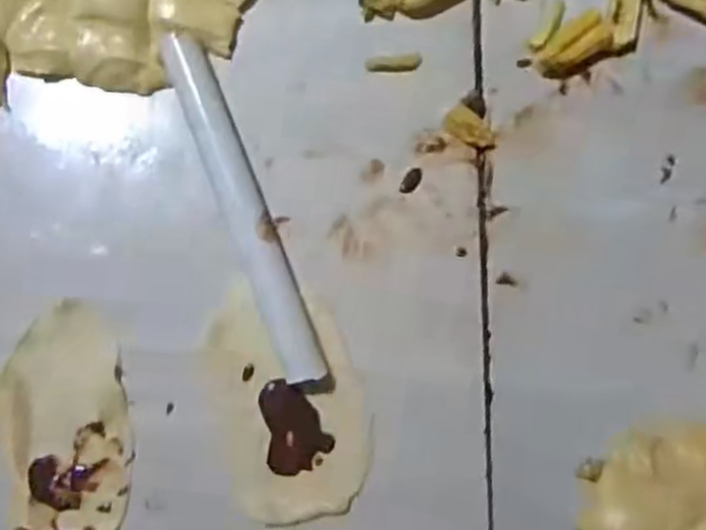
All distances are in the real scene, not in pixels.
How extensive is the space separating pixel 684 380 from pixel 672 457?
4.8 cm

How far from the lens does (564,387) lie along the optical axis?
0.487m

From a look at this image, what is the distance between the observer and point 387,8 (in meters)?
0.498

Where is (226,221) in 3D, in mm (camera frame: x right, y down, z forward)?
(-80, -27, 468)

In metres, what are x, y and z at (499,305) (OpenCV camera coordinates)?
(0.088, 0.025, 0.491)

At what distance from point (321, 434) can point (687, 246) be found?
252 millimetres

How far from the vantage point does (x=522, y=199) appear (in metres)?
0.498

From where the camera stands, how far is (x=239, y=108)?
19.30 inches

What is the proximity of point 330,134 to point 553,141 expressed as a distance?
0.455ft

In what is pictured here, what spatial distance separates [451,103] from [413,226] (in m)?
0.083

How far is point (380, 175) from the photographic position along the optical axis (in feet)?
1.619

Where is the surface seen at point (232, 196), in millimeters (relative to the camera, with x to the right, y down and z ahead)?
(-77, -43, 472)

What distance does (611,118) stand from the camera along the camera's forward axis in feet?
1.648

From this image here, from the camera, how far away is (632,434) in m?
0.479

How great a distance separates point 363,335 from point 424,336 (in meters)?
0.037

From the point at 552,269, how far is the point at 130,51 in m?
0.302

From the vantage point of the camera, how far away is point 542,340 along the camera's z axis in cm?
49.0

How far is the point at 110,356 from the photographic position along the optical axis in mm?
464

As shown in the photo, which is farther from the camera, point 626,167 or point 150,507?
point 626,167
